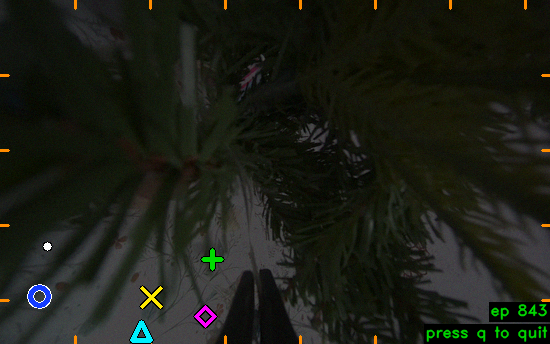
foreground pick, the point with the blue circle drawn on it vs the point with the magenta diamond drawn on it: point with the blue circle drawn on it
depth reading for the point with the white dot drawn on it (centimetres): 13.6
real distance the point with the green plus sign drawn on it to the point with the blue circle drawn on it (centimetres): 14.2
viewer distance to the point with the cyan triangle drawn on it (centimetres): 16.9
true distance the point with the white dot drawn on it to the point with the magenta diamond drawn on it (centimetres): 15.8
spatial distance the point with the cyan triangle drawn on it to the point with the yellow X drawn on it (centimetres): 2.4
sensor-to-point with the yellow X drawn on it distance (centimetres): 18.0
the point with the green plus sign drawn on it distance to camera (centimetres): 23.7
